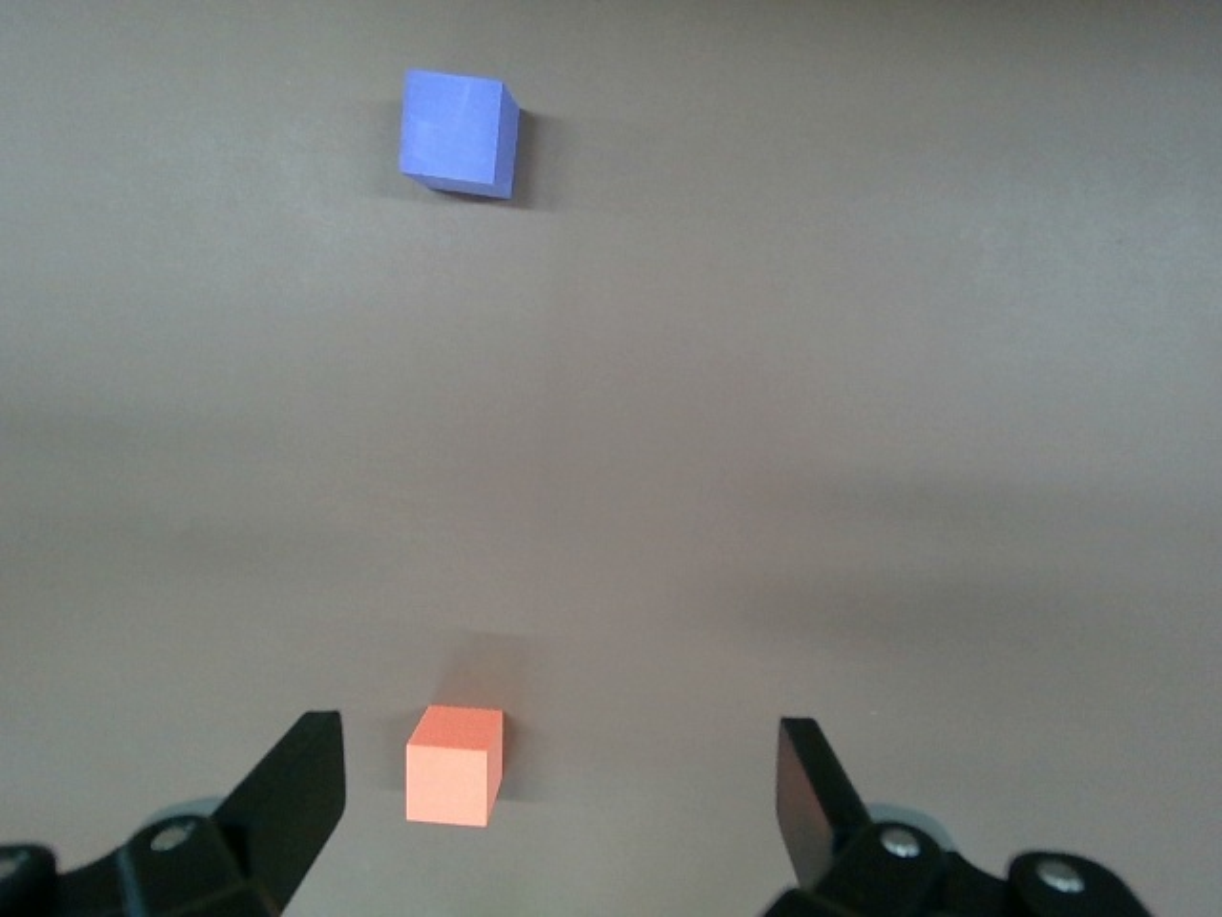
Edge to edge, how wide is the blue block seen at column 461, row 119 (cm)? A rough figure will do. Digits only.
7
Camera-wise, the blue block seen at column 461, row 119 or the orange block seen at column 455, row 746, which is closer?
blue block
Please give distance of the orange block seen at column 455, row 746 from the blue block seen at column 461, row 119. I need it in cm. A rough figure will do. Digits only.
43
